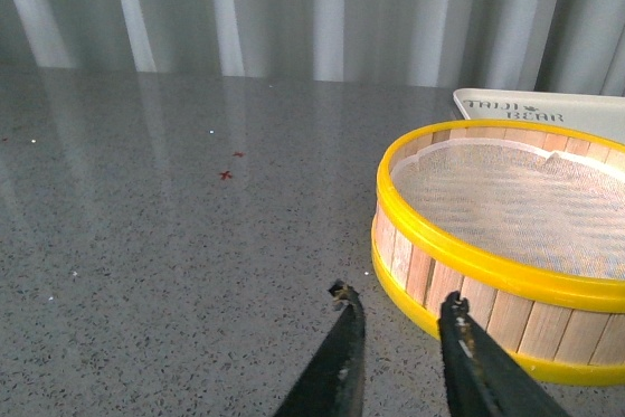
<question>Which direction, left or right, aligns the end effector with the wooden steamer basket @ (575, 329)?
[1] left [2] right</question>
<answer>2</answer>
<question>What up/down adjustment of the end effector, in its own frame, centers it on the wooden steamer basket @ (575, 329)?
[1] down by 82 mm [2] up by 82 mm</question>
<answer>1</answer>
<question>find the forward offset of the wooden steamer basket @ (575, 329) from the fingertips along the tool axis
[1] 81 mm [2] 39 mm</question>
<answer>1</answer>
